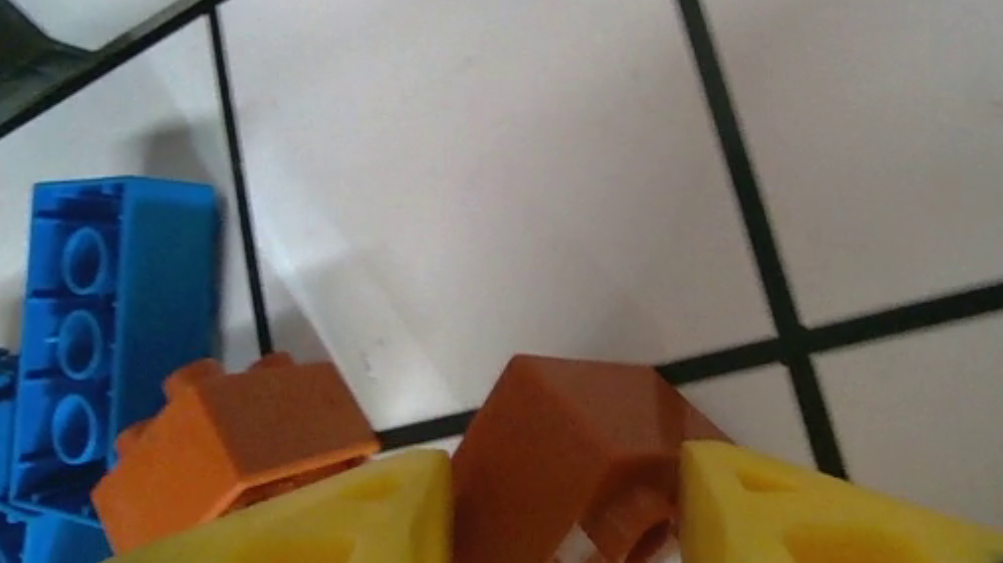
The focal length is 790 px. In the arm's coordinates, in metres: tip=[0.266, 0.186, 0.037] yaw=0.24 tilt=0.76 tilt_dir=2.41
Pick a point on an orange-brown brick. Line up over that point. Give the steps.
Orange-brown brick: pixel (568, 480)
Spot straight below the gripper: (564, 489)
Offset right in the image ≈ 0.003 m
Offset up in the image ≈ 0.002 m
Image right, in the arm's axes = (cos(yaw), sin(yaw)) = (cos(0.24), sin(0.24)) = (0.971, 0.238)
Image up, in the arm's axes = (-sin(yaw), cos(yaw)) = (-0.238, 0.971)
Move = offset right * image right + offset up * image up = 0.003 * (0.971, 0.238) + 0.002 * (-0.238, 0.971) = (0.002, 0.003) m
New position = tip + move = (0.266, 0.186) + (0.002, 0.003) = (0.268, 0.189) m
Length of the move = sqrt(0.002^2 + 0.003^2) = 0.004 m
Lined up to begin with (within 0.02 m)? 0.004 < 0.02, so yes
